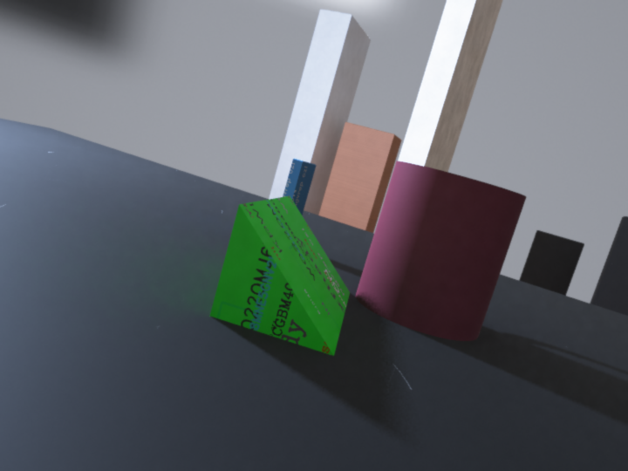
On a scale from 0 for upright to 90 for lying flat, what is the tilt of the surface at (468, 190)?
0 degrees

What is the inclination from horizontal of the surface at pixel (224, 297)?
90 degrees

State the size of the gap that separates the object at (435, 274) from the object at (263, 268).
0.5 centimeters

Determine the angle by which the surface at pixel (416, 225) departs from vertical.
0 degrees

